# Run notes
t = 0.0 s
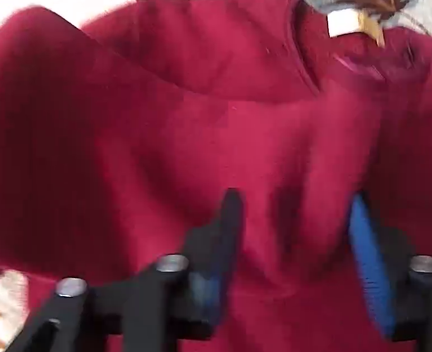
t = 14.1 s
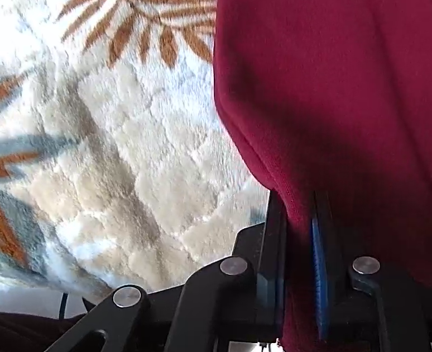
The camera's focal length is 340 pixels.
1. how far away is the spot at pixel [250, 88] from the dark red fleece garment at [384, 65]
Roughly 8.7 cm
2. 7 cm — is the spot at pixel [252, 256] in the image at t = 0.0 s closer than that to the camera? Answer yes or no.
No
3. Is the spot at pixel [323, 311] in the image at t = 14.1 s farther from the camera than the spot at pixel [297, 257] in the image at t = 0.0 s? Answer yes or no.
No
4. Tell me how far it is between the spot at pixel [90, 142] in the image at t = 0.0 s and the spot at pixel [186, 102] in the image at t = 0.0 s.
Roughly 5.9 cm
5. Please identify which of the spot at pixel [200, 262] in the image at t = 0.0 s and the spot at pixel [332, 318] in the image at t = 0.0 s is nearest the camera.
The spot at pixel [200, 262] in the image at t = 0.0 s
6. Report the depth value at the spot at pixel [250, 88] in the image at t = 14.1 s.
Roughly 17.1 cm
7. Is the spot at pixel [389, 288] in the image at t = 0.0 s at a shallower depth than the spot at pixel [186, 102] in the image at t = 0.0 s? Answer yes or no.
Yes
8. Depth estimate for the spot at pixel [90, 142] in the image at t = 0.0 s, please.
Roughly 16.7 cm
